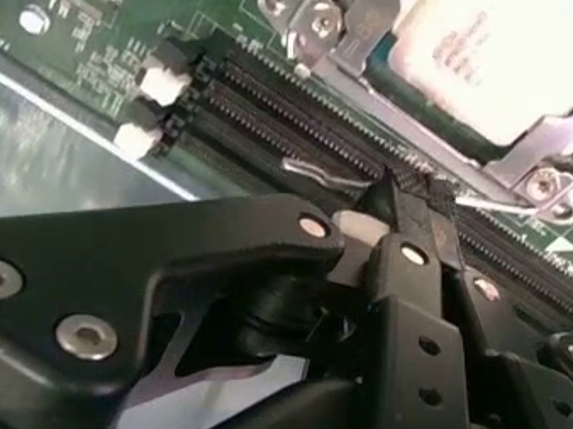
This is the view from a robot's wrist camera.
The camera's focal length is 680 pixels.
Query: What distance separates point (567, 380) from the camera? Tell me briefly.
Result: Depth: 9.6 centimeters.
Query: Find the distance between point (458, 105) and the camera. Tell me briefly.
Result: Somewhere near 16.2 centimeters.
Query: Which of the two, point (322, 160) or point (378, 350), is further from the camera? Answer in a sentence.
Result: Point (322, 160) is the farther one.
